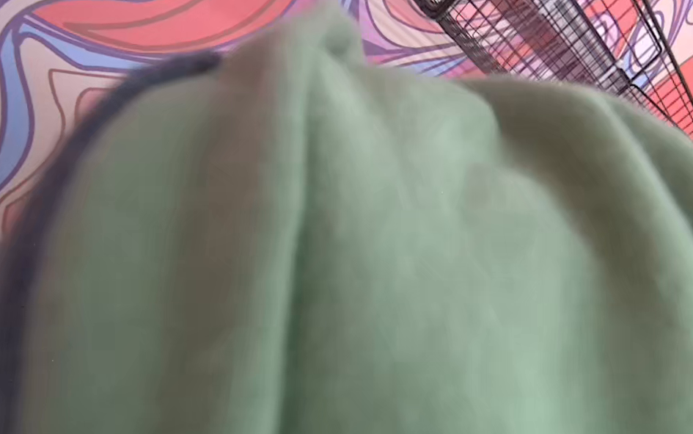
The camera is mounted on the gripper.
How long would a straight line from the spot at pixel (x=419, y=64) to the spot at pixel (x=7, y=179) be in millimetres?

360

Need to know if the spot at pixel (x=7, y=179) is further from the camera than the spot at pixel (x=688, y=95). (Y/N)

N

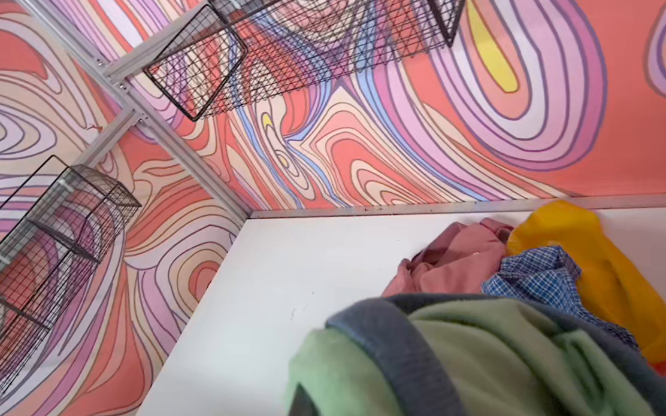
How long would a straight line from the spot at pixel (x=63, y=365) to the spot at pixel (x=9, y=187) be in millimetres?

337

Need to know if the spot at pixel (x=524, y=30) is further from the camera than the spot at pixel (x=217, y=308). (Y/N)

N

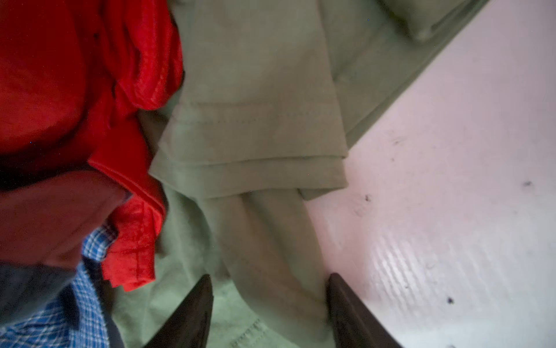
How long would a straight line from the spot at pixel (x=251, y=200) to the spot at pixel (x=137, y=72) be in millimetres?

73

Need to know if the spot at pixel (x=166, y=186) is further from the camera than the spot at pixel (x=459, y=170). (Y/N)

Y

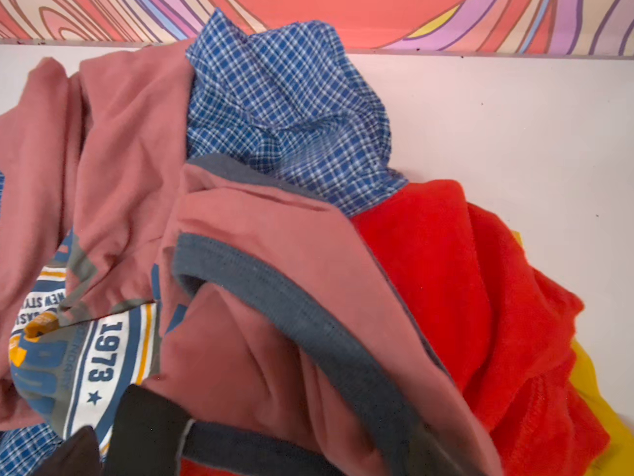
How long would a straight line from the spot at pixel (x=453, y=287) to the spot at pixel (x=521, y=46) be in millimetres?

392

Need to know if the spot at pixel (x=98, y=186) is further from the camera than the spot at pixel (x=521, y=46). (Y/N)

N

